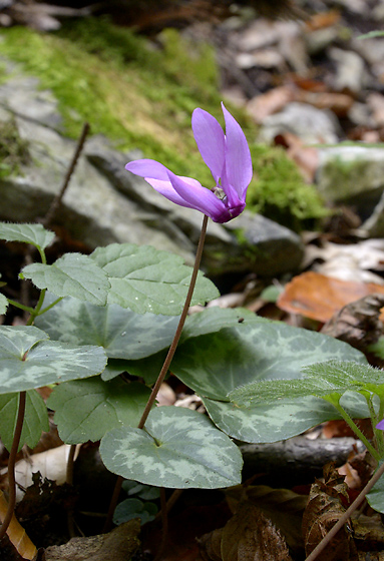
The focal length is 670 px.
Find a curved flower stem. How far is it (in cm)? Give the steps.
Location: (163, 366)
Endpoints: (106, 531), (206, 218)
Span in the image = sqrt((206 - 106)^2 + (531 - 218)^2) = 329 px
Real span ≈ 11.2 cm
Distance from the camera = focal length * real span / span in the image = 670 * 11.2 / 329 = 22.8 cm
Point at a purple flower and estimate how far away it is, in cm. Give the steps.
Location: (219, 164)
Endpoints: (162, 194), (248, 147)
Span in the image = sqrt((248 - 162)^2 + (194 - 147)^2) = 98 px
Real span ≈ 3.1 cm
Distance from the camera = focal length * real span / span in the image = 670 * 3.1 / 98 = 21.2 cm
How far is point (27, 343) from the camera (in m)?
0.221
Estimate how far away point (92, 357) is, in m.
0.217
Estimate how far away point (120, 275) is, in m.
0.264
